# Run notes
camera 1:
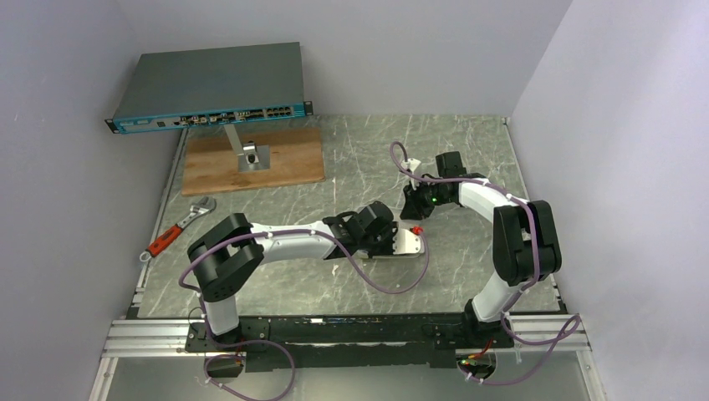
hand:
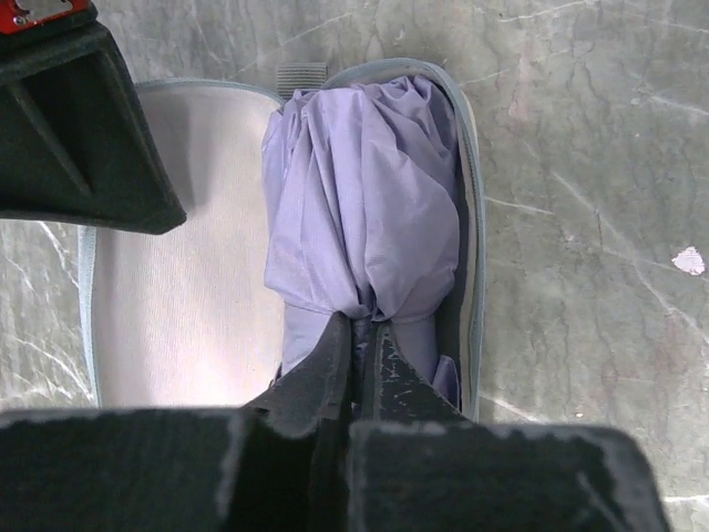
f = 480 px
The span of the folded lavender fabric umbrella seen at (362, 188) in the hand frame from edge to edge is fifty-eight millimetres.
